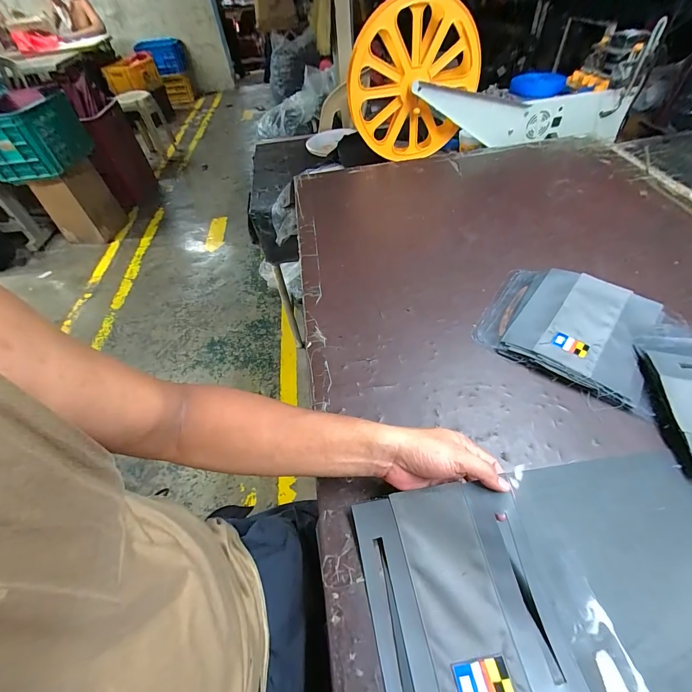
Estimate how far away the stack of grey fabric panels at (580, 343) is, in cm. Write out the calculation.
Opposite edges: (473, 330), (650, 410)
Actual span ≈ 32.5 cm
Apparent span = √((650 − 473)² + (410 − 330)²) = 194 px
Focal length ≈ 330 px
Depth = focal length × actual span / apparent span = 330 × 32.5 / 194 = 55.3 cm
